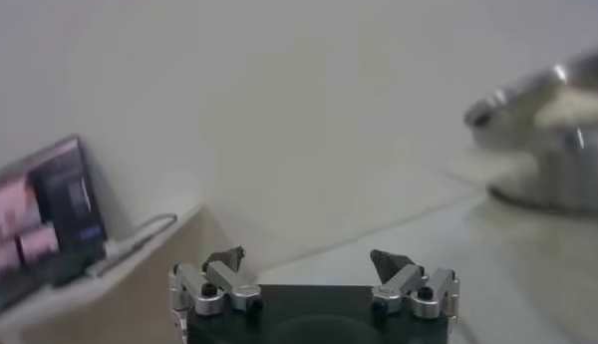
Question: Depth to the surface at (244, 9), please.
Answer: 66.8 centimeters

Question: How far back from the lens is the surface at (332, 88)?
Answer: 67.0 centimeters

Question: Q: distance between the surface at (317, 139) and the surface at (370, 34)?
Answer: 22.9 centimeters

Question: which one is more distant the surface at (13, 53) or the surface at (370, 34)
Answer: The surface at (13, 53)

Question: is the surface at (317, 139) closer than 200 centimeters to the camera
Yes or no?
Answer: Yes

